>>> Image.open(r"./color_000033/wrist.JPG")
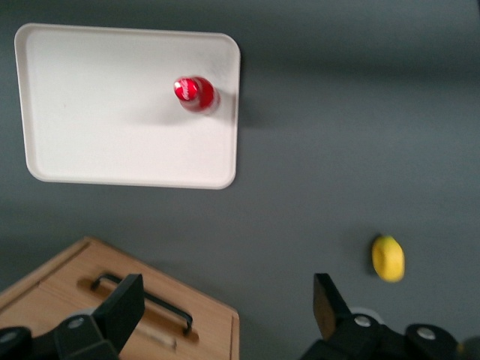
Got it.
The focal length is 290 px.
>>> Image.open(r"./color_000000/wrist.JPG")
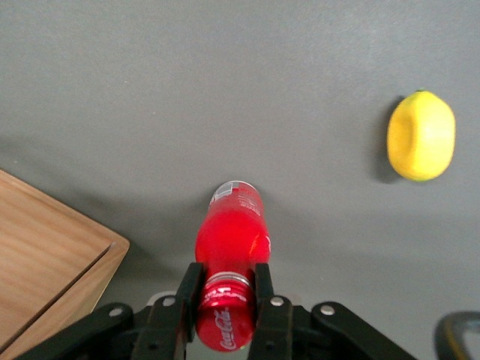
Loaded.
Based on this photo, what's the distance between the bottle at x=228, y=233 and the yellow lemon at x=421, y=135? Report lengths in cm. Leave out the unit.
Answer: 20.2
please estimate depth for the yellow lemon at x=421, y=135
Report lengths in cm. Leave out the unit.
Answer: 25.7
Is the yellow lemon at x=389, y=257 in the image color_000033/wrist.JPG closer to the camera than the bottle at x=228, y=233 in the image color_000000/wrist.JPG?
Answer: Nope.
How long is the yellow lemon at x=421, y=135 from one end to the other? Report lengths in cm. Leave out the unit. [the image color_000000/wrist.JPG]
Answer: 8.7
